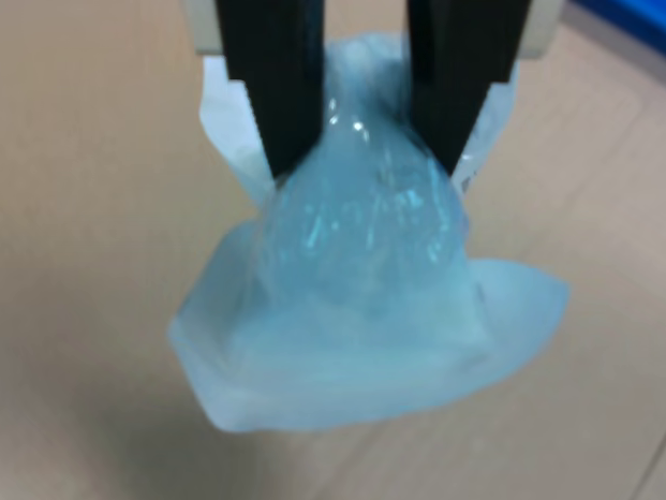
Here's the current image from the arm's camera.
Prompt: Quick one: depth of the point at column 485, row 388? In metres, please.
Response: Close to 0.23 m.

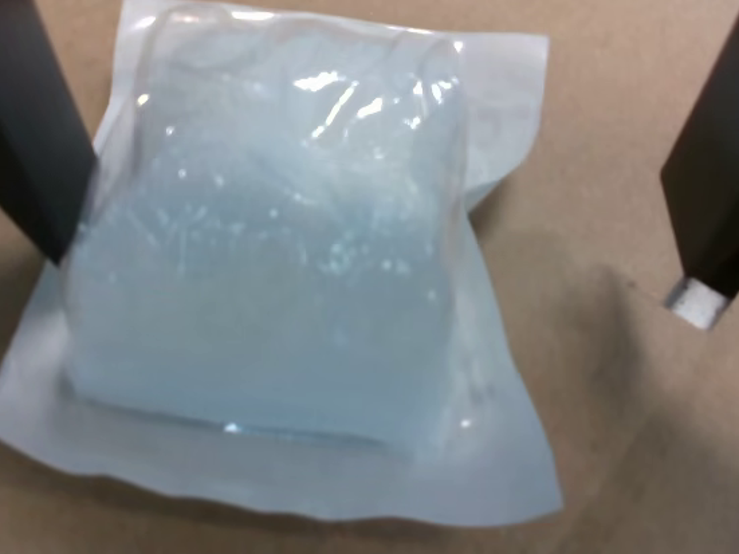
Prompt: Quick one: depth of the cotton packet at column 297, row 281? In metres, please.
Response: Close to 0.09 m.

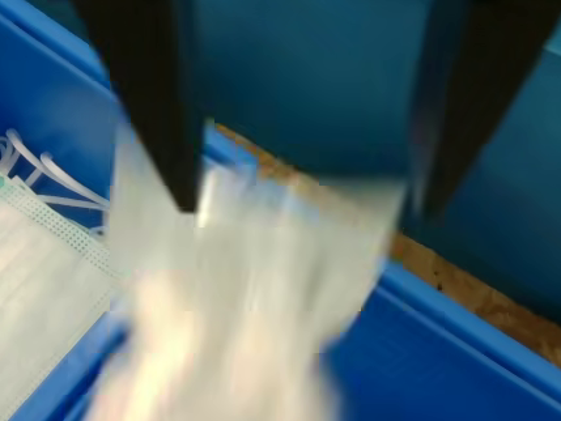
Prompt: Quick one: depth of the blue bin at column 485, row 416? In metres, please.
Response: Close to 0.31 m.

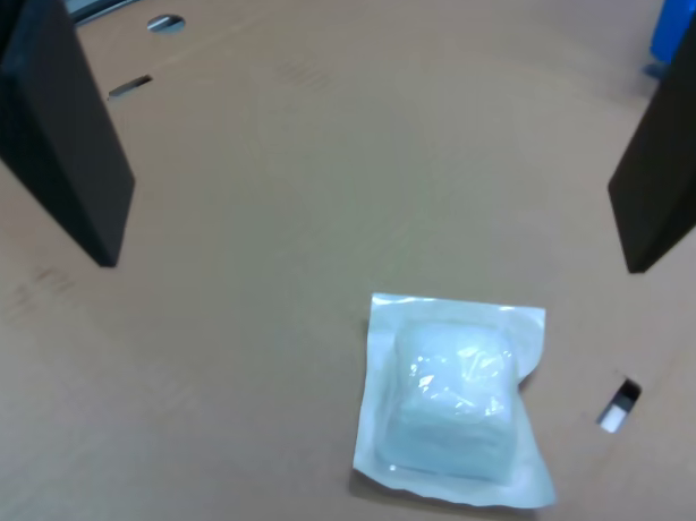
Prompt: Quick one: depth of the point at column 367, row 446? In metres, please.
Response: Close to 0.26 m.

